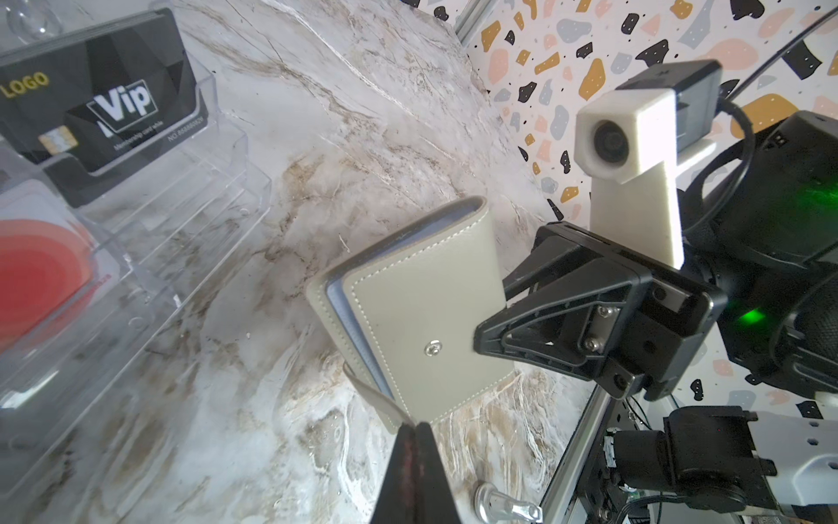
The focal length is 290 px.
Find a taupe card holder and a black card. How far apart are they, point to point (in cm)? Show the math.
Taupe card holder: pixel (403, 301), depth ≈ 11.9 cm
Black card: pixel (97, 90), depth ≈ 13.1 cm
Difference in the image plane ≈ 16.2 cm
Depth difference = 13.1 - 11.9 = 1.2 cm
Total distance = sqrt(difference in the image plane^2 + depth difference^2) = sqrt(16.2^2 + 1.2^2) = 16.2 cm
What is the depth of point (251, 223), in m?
0.232
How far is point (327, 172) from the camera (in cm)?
29.6
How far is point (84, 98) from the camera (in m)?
0.128
